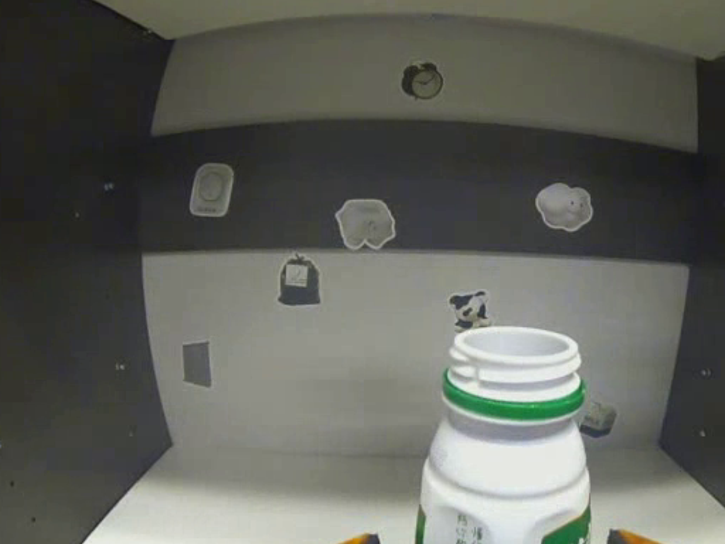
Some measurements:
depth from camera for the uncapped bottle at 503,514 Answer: 3.6 inches
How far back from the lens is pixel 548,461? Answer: 3.7 inches
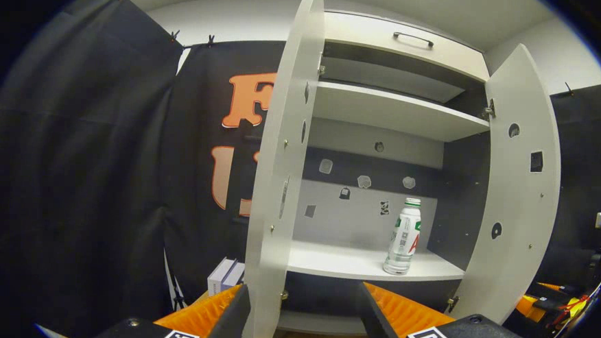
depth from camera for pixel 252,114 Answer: 35.2 inches
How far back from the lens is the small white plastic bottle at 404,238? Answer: 16.2 inches
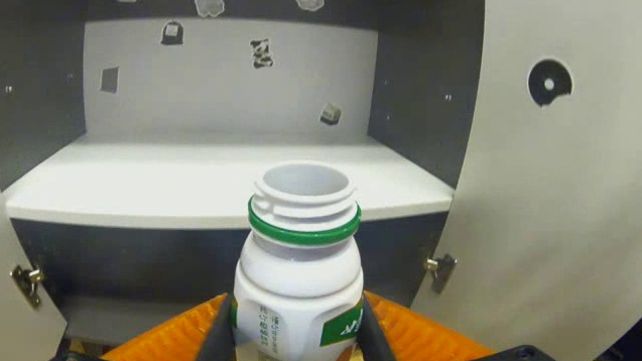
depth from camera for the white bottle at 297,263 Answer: 3.9 inches
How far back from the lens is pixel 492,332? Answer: 10.1 inches
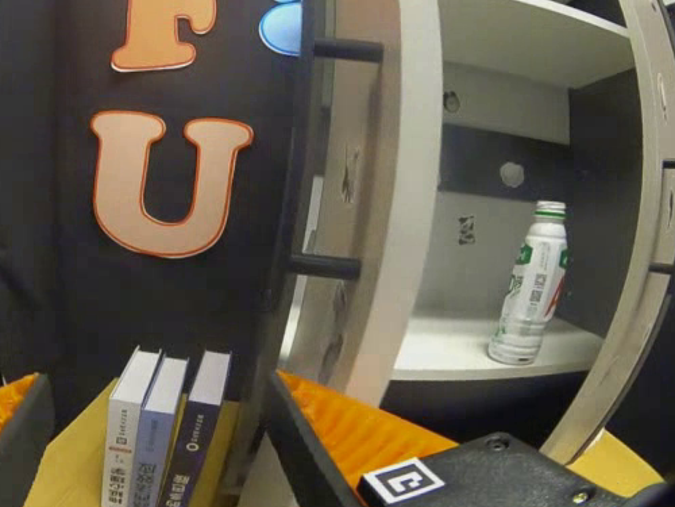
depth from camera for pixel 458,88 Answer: 26.4 inches
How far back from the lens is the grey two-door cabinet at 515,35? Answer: 19.8 inches
